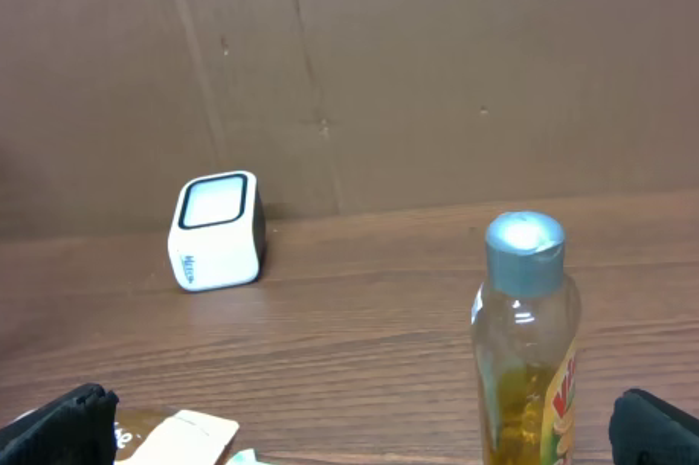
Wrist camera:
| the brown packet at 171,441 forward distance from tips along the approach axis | 15.6 centimetres. |
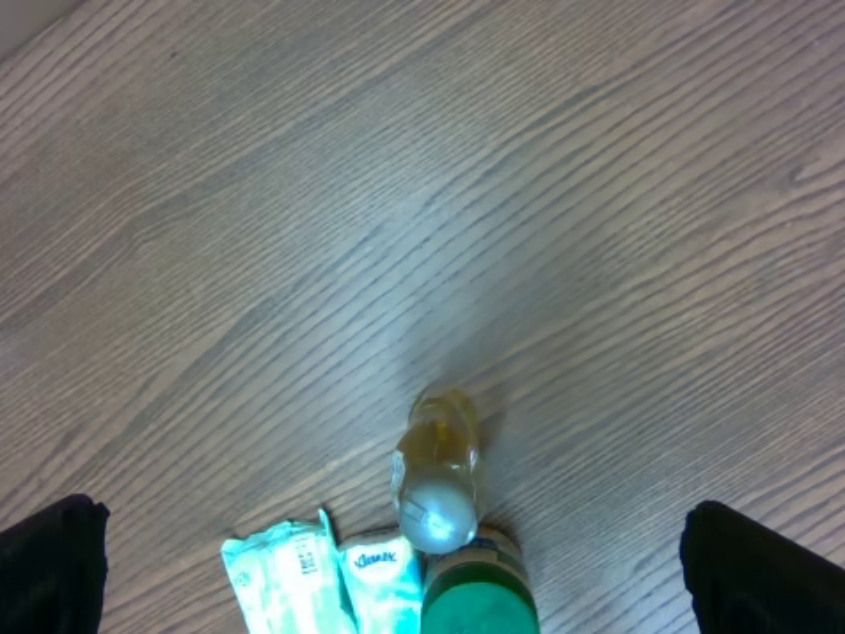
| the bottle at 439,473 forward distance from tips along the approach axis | 11.4 centimetres. |
